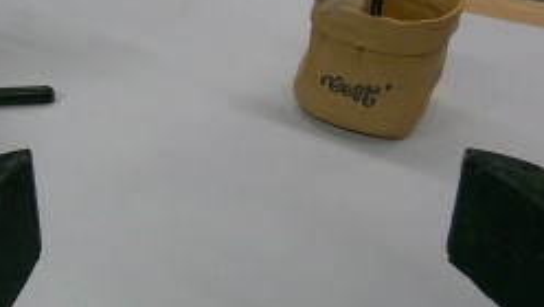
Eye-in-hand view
Depth of the point at (97, 80) from the viewer?
1: 19 cm 2: 33 cm
Answer:
2: 33 cm
Estimate the camera's range to the point at (231, 150).
1: 28 cm 2: 13 cm 3: 6 cm
Answer:
1: 28 cm
What's the distance to the point at (426, 60) from the camera position?
1: 8 cm 2: 26 cm 3: 14 cm
Answer:
2: 26 cm
camera to the point at (338, 49) distance pls
1: 26 cm 2: 14 cm 3: 8 cm 4: 4 cm
Answer:
1: 26 cm
